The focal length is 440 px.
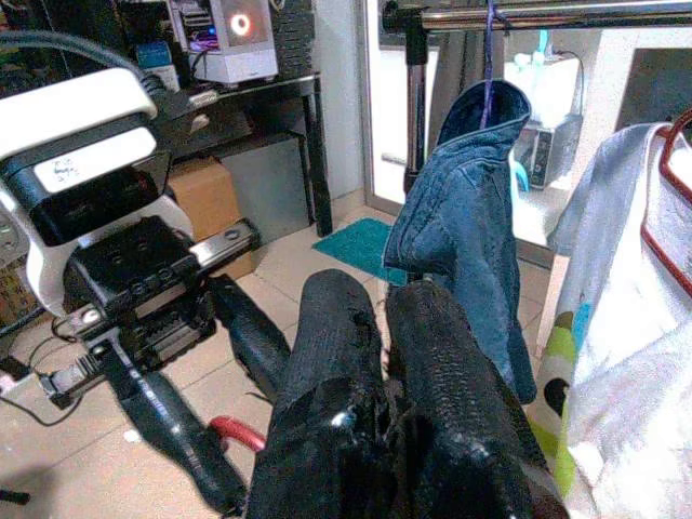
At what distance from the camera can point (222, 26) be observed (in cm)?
130.4

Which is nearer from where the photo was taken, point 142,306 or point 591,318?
point 142,306

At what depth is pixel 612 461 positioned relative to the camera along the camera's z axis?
13.57 inches

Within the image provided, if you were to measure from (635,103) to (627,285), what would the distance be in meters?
0.639

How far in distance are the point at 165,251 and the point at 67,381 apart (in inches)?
2.70

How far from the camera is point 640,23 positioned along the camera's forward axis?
0.294 metres

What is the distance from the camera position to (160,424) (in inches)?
6.05

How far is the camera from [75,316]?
0.169m

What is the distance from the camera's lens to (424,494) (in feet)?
0.202

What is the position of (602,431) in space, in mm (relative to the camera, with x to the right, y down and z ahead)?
(209, 148, 359)

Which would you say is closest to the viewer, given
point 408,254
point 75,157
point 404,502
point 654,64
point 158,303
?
point 404,502

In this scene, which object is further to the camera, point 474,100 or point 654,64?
point 654,64

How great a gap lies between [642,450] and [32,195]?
1.307 ft

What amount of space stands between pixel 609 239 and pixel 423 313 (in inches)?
16.07

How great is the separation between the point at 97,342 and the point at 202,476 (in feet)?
0.222

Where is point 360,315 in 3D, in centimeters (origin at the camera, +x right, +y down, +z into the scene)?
(0.2, 1.1, 7.9)

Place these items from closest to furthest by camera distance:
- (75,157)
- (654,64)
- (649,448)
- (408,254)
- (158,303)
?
1. (75,157)
2. (158,303)
3. (649,448)
4. (408,254)
5. (654,64)

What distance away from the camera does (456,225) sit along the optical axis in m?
0.401

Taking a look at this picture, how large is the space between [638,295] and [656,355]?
6.3cm

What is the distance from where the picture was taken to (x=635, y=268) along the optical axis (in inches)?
14.54

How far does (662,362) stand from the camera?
309 mm

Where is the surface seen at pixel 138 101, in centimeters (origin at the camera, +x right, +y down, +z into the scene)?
(-6.9, -5.0, 14.2)

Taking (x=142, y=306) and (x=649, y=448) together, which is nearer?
(x=142, y=306)
